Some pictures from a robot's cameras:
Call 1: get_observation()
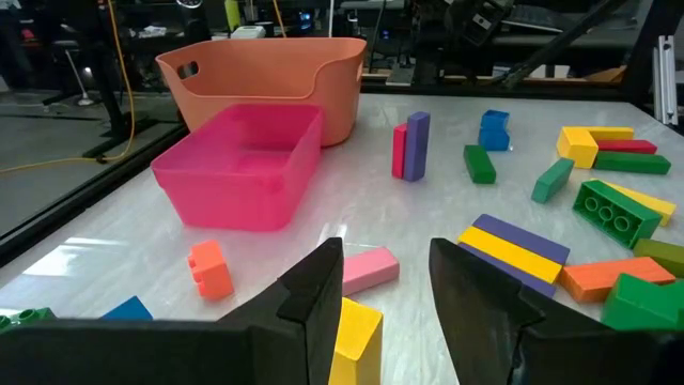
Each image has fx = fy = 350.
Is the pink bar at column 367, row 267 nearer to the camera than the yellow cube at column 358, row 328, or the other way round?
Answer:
The yellow cube.
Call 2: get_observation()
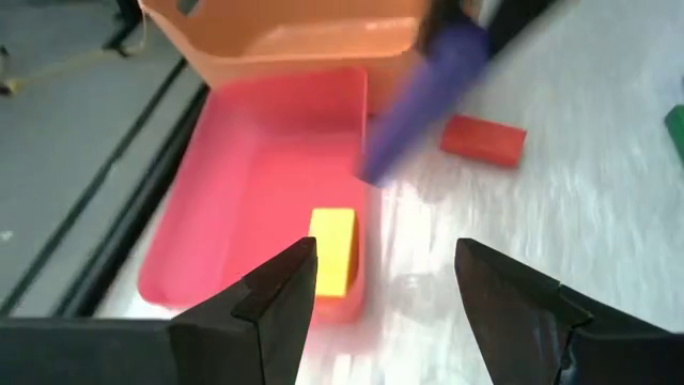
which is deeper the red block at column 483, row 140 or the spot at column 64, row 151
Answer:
The spot at column 64, row 151.
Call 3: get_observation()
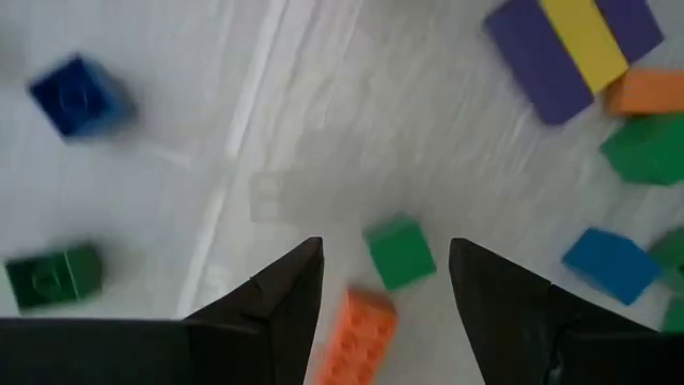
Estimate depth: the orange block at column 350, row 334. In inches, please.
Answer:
8.0 in.
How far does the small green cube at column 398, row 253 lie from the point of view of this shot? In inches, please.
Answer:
7.6 in.
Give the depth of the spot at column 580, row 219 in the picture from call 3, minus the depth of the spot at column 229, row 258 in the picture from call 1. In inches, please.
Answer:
-3.1 in.
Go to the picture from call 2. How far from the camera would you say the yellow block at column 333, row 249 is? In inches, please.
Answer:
7.6 in.
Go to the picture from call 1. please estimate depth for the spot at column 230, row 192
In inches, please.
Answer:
11.8 in.
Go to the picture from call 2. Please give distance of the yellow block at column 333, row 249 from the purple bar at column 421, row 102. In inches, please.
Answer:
4.1 in.
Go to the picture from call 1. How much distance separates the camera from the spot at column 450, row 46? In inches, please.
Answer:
25.1 in.
